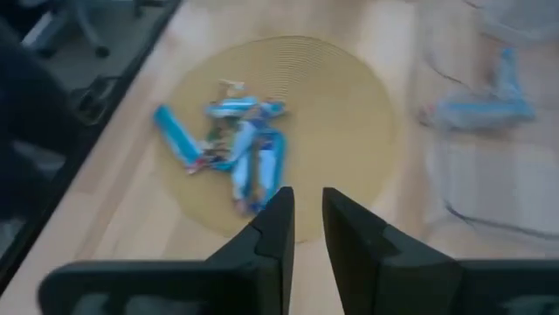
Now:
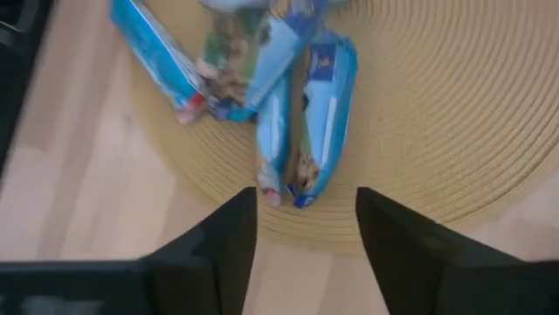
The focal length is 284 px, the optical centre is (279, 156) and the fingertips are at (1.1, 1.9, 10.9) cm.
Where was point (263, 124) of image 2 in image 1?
[237, 170]
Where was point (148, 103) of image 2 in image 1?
[168, 165]
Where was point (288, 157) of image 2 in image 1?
[250, 188]
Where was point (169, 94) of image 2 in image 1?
[183, 159]
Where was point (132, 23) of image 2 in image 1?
[166, 122]
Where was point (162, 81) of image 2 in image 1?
[181, 152]
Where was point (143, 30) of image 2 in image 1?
[173, 126]
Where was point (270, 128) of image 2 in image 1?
[240, 172]
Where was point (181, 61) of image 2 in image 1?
[193, 141]
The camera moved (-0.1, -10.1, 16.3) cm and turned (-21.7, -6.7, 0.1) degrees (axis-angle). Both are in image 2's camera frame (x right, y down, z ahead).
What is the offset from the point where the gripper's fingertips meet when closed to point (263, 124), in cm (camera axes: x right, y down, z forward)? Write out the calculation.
In image 1: (237, 170)
Lens distortion: small
Corrected for the turn = (237, 170) rotated by (21.7, 6.7, -0.1) degrees = (269, 59)
Disparity in y = 59 − 124 = -65 px
Pixels from centre = 59 − 156 = -97 px
Depth = (focal length × move down − pixels from centre × move ahead) / disparity = (284 × (-10.1) − (-97) × 16.3) / (-65) = (-2868.4 − (-1581.1)) / (-65) = -1287.3 / (-65) = 19.8 cm
Right of the camera = (x − centre x) × depth / focal length = (263 − 279) × 19.8 / 284 = -1.1 cm
Down from the camera = (y − centre y) × depth / focal length = (124 − 156) × 19.8 / 284 = -2.2 cm
From the fingertips = (right, down, depth) − fingertips = (-1.1, -2.2, 19.8) − (1.1, 1.9, 10.9) = (-2.2, -4.1, 8.9) cm
Would closing now pinch that exact spot? no
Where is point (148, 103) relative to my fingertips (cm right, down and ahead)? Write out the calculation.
In image 1: (168, 165)
Lens distortion: small
Corrected for the turn = (168, 165) rotated by (21.7, 6.7, -0.1) degrees = (200, 55)
Disparity in x = 200 − 148 = 52 px
Pixels from centre = 200 − 279 = -79 px
Depth = (focal length × move right − pixels from centre × move ahead) / disparity = (284 × (-0.1) − (-79) × 16.3) / 52 = (-28.4 − (-1287.7)) / 52 = 1259.3 / 52 = 24.2 cm
Right of the camera = (x − centre x) × depth / focal length = (148 − 279) × 24.2 / 284 = -11.2 cm
Down from the camera = (y − centre y) × depth / focal length = (103 − 156) × 24.2 / 284 = -4.5 cm
From the fingertips = (right, down, depth) − fingertips = (-11.2, -4.5, 24.2) − (1.1, 1.9, 10.9) = (-12.3, -6.4, 13.3) cm
Would closing now pinch that exact spot? no
